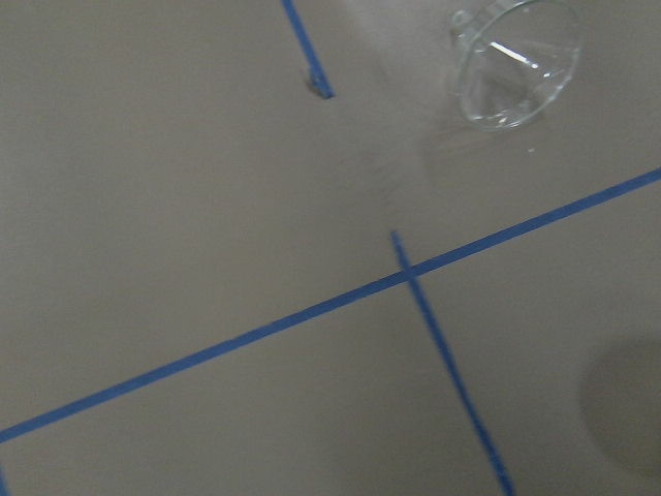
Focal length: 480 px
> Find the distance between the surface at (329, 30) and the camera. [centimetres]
43.9 cm.
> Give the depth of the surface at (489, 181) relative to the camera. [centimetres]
42.0 cm.
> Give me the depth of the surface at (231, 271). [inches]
16.2 in.
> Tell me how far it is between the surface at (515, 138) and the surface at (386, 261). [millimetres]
159 mm.
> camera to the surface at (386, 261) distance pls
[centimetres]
41.1 cm.
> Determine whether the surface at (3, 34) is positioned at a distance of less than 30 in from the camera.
Yes.
